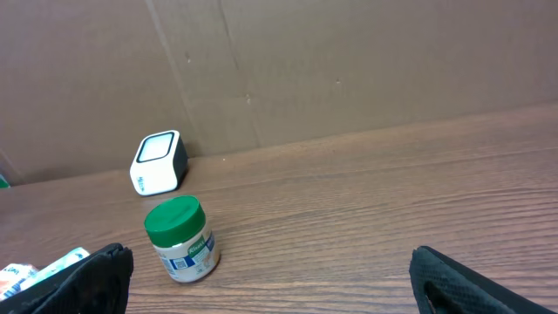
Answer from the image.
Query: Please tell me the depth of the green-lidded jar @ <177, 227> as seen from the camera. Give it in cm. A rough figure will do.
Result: 30cm
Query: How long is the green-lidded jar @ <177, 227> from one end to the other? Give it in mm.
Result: 101mm
